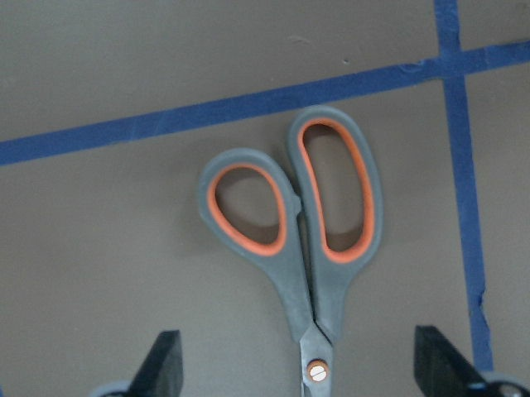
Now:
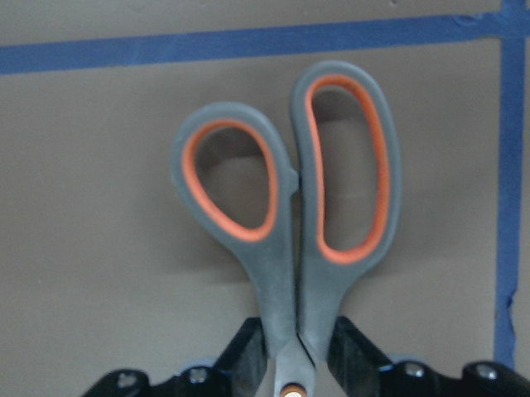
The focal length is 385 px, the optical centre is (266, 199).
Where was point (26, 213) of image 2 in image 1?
[55, 274]
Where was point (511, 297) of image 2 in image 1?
[481, 296]
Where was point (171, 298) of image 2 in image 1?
[187, 330]
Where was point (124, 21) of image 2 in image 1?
[120, 105]
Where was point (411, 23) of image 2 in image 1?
[363, 76]
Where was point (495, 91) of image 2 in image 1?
[444, 123]
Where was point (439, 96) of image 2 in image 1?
[395, 134]
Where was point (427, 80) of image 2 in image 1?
[384, 122]
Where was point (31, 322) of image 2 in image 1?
[70, 364]
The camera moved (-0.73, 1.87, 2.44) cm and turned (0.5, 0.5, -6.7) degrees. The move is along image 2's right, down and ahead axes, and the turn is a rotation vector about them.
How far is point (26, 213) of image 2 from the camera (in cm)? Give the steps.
In image 1: (55, 274)
Lens distortion: small
Without the rotation = (55, 274) rotated by (-0.5, -0.5, 6.7) degrees = (43, 252)
Shift in y = 252 - 213 = 39 px
Pixels from centre = 252 - 199 = 53 px
Depth = (focal length * move down - pixels from centre * move ahead) / shift = (385 * 1.87 - 53 * 2.44) / 39 = (719.95 - 129.32) / 39 = 590.63 / 39 = 15.1 cm
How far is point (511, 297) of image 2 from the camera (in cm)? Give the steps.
In image 1: (481, 296)
Lens distortion: small
Without the rotation = (481, 296) rotated by (-0.5, -0.5, 6.7) degrees = (464, 323)
Shift in x = 464 - 511 = -47 px
Pixels from centre = 464 - 266 = 198 px
Depth = (focal length * move right - pixels from centre * move ahead) / shift = (385 * (-0.73) - 198 * 2.44) / (-47) = (-281.05 - 483.12) / (-47) = -764.17 / (-47) = 16.3 cm
